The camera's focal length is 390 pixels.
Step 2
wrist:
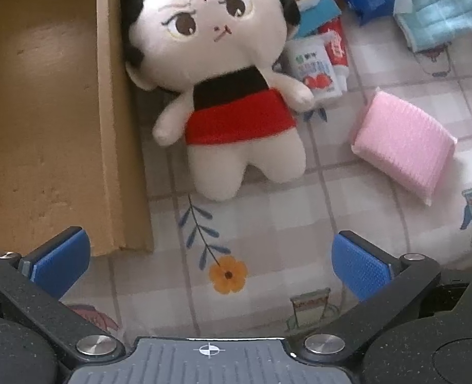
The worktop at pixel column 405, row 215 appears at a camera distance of 364 mm.
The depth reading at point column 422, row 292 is 78 mm.
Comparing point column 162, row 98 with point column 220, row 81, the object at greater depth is point column 162, row 98.
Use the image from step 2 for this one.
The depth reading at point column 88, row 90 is 373 mm.
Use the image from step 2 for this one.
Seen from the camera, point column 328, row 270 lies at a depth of 356 mm.
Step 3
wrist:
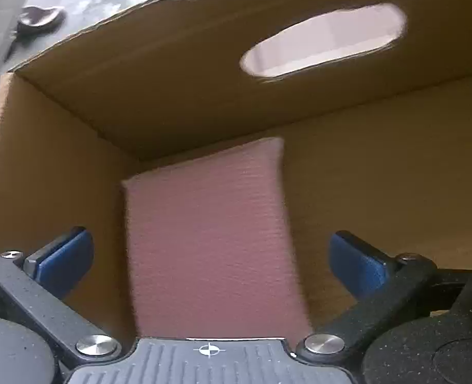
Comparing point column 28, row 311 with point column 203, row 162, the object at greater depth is point column 203, row 162.
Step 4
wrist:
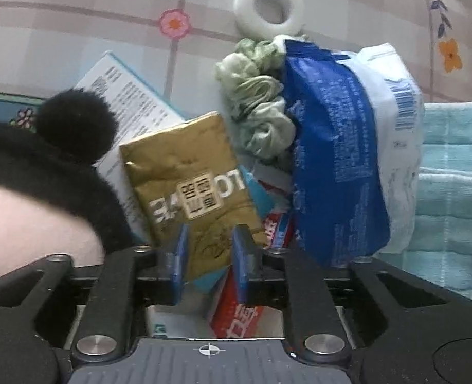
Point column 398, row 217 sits 227 mm from the camera.
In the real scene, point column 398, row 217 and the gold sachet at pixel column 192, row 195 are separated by 134 mm, point to point.
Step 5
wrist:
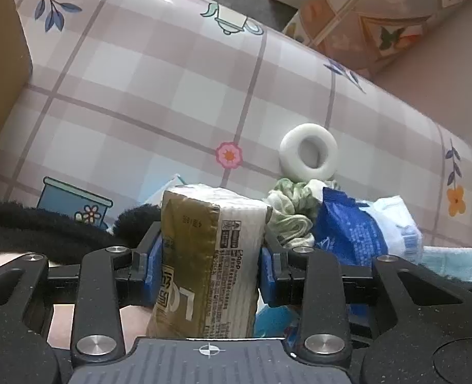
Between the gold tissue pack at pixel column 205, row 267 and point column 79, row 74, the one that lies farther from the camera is point column 79, row 74.
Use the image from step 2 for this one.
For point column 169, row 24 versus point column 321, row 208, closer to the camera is point column 169, row 24.
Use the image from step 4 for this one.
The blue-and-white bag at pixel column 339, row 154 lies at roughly 185 mm from the camera.
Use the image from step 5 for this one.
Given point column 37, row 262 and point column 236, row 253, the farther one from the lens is point column 236, row 253.
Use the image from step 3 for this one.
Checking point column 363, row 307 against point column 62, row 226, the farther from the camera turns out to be point column 62, row 226.
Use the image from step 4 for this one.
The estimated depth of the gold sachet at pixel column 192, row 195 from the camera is 172 mm.
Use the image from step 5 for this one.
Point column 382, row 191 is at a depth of 320 mm.
